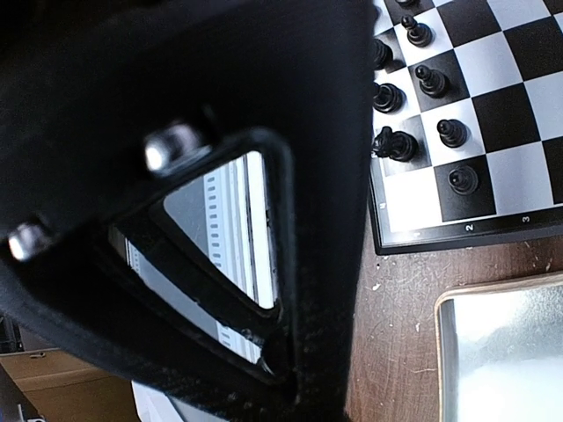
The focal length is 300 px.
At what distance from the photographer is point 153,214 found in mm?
79

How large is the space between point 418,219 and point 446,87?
76mm

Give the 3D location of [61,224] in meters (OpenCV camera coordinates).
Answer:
(-0.026, 0.002, 0.028)

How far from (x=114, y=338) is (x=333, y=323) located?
0.034 metres

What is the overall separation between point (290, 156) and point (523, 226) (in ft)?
0.473

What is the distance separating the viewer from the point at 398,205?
0.167 m

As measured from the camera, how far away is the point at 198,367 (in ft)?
0.141

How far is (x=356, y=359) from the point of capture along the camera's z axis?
0.209 meters

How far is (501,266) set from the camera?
136mm

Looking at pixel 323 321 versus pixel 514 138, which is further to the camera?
pixel 514 138

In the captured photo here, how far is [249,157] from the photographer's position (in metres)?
0.294

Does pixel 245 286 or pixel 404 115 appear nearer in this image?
pixel 404 115

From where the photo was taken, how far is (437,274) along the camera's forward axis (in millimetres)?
164

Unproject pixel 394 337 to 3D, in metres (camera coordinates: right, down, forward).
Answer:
(0.075, 0.089, 0.185)

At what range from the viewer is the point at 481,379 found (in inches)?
5.40

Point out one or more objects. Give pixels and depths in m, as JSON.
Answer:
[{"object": "board", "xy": [493, 53], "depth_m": 0.117}, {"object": "tray", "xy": [493, 369], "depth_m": 0.133}]

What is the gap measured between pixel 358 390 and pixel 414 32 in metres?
0.257

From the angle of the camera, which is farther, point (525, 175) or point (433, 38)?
point (433, 38)
